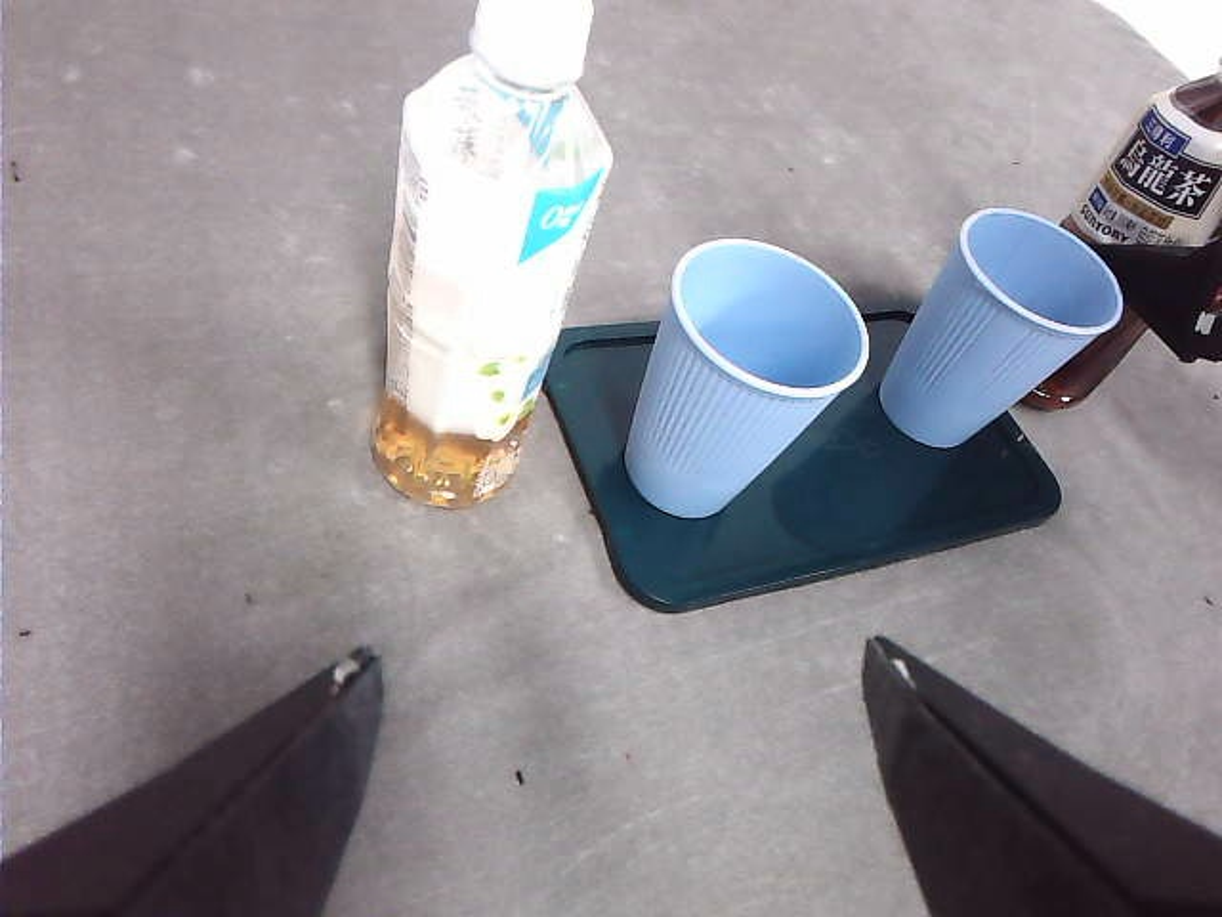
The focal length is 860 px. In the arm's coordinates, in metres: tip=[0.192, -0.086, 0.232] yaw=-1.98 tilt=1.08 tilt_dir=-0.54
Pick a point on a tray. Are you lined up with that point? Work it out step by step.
Tray: at (764, 556)
Spot straight below the gripper: below the picture
Error right in the picture ≈ 0.114 m
Error up in the picture ≈ 0.169 m
Picture right, in the arm's axes = (cos(yaw), sin(yaw)) = (cos(-1.98), sin(-1.98)) = (-0.398, -0.917)
Picture up, in the arm's axes = (-sin(yaw), cos(yaw)) = (0.917, -0.398)
Move = error right × picture right + error up × picture up = 0.114 × (-0.398, -0.917) + 0.169 × (0.917, -0.398) = (0.110, -0.172) m
Target = tip + move = (0.192, -0.086) + (0.110, -0.172) = (0.302, -0.258) m
Distance to move = √(0.110² + (-0.172)²) = 0.204 m
Lined up (within 0.02 m)? 0.204 ≥ 0.02, so no
